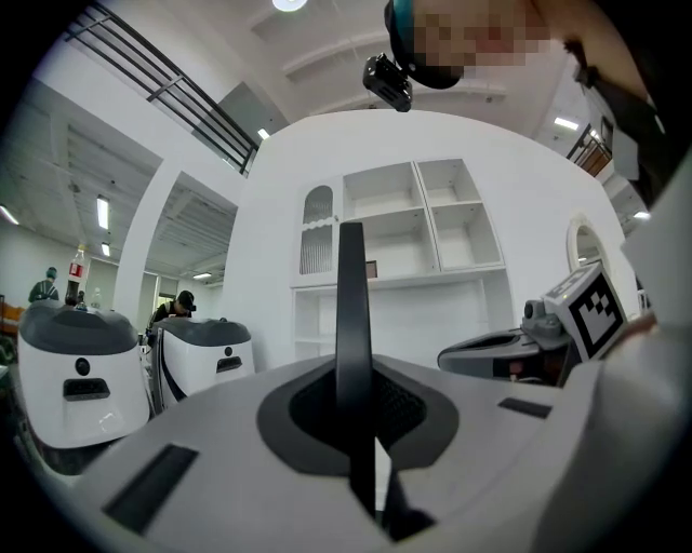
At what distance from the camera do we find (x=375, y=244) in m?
0.962

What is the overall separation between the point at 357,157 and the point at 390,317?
4.058 feet

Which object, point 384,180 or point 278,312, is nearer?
point 384,180

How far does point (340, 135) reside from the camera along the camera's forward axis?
1.302 metres

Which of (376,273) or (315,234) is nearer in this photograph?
(315,234)

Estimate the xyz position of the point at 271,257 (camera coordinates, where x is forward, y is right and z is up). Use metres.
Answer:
(1.214, -0.610, 0.151)

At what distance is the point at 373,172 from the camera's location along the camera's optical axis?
32.32 inches

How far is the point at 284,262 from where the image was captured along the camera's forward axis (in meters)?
1.150

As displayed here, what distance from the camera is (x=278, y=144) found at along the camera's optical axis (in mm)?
1678

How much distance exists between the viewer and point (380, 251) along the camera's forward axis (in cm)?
94.5

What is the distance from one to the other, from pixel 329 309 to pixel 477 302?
840 mm

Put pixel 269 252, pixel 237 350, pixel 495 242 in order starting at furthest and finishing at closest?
pixel 269 252 > pixel 237 350 > pixel 495 242

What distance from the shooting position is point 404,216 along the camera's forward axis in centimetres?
74.4

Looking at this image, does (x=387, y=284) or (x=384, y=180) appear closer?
(x=387, y=284)

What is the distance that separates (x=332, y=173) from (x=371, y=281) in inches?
40.30

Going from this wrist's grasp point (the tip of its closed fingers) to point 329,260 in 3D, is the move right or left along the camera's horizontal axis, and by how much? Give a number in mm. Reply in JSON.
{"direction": "left", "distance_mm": 100}

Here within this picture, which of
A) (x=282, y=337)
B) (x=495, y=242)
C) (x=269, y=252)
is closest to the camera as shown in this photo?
(x=495, y=242)

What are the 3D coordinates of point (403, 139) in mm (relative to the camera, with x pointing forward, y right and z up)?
(1054, 441, 1108)

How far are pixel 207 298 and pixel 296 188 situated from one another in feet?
16.163

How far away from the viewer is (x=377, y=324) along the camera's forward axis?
88.0cm

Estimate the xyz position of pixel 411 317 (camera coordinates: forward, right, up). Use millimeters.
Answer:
(832, 334, -217)

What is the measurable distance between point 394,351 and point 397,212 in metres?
0.715

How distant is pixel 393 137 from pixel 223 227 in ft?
8.917

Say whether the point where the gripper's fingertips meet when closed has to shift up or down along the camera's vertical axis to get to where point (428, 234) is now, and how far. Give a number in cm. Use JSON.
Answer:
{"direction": "up", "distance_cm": 23.7}

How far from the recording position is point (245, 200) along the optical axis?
5.183 feet

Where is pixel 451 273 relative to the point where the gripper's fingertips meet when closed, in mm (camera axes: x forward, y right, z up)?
(478, 398, 65)

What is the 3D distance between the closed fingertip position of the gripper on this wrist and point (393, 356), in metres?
0.827
